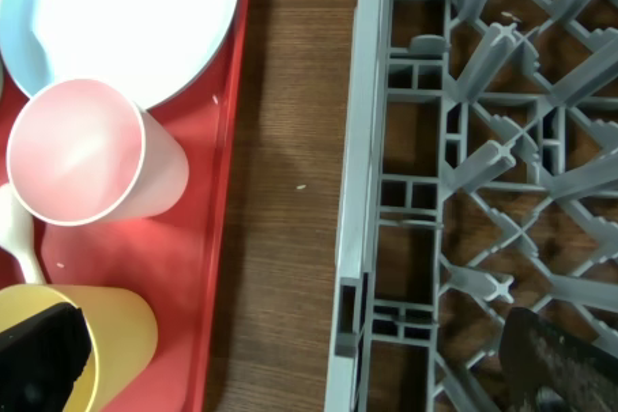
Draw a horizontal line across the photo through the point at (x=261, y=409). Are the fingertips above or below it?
above

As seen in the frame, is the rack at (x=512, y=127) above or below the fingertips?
above

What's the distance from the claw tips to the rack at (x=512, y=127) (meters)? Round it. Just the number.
0.19

